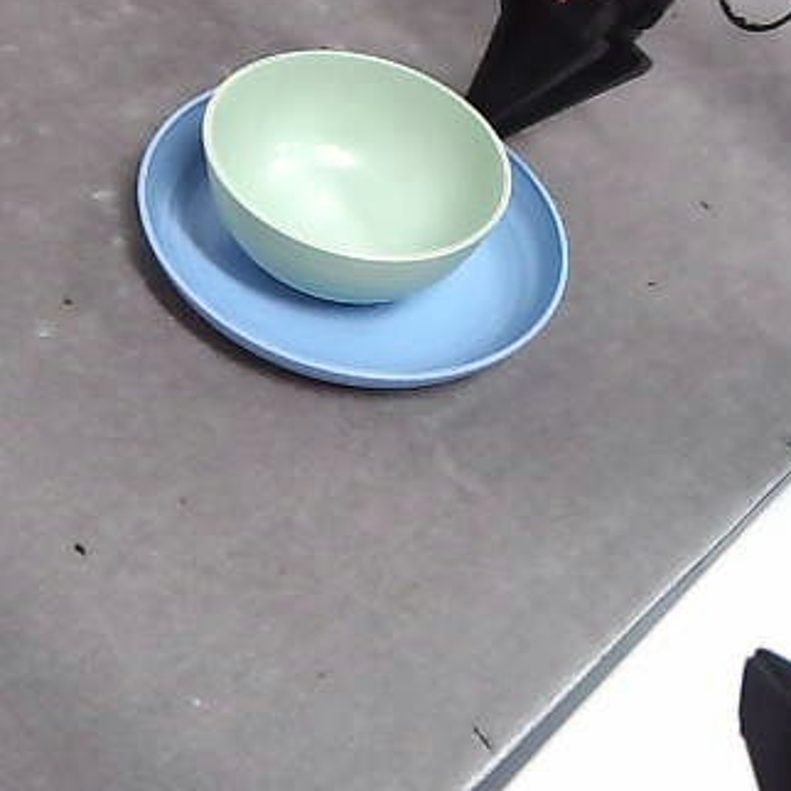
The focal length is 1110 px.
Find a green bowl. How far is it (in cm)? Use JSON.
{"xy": [359, 183], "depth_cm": 54.3}
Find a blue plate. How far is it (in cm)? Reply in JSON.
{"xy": [443, 332], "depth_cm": 49.6}
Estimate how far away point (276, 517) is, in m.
0.428
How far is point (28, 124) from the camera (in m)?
0.537
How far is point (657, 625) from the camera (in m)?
0.435
